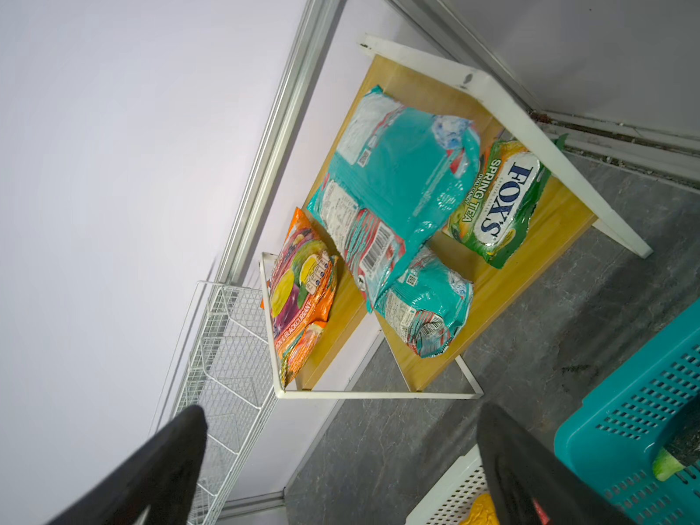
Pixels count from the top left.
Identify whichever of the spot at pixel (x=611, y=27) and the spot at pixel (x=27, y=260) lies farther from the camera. spot at pixel (x=27, y=260)
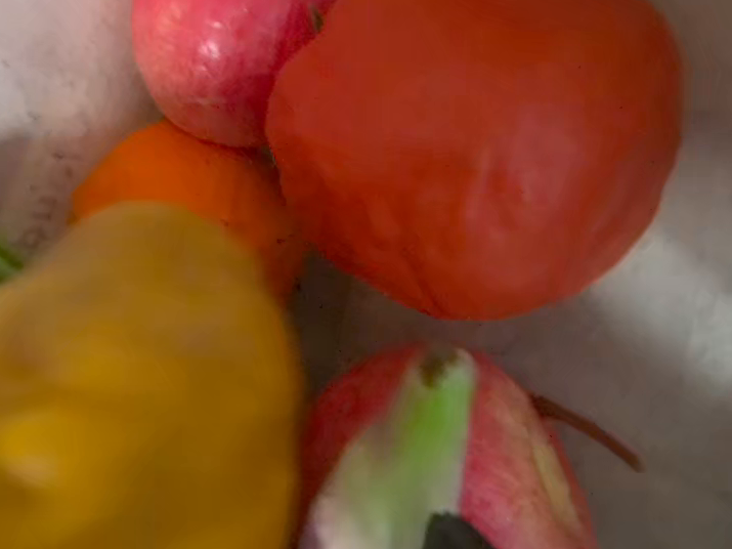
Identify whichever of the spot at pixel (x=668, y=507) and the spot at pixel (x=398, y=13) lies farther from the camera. spot at pixel (x=668, y=507)
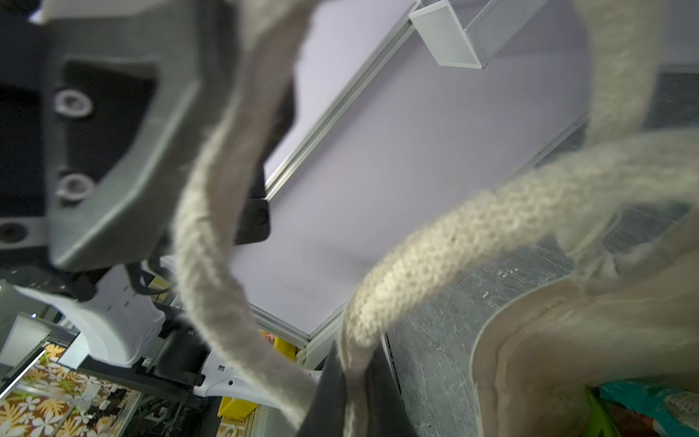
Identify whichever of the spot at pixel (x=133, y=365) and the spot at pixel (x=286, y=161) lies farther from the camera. spot at pixel (x=286, y=161)
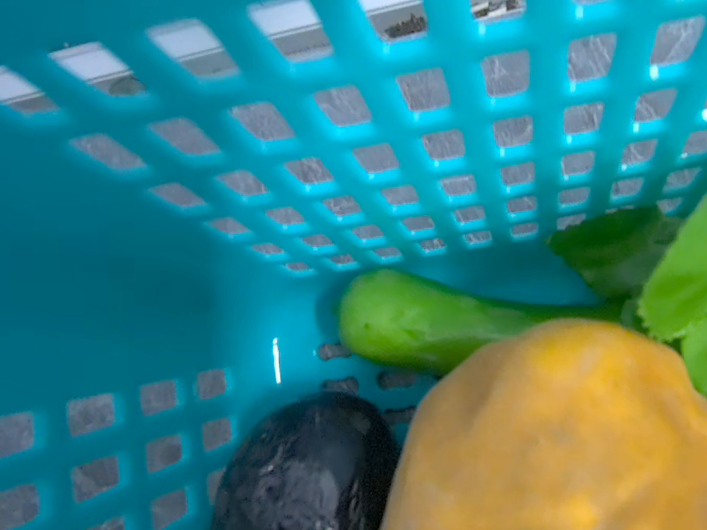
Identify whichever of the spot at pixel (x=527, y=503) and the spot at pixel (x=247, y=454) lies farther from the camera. spot at pixel (x=247, y=454)
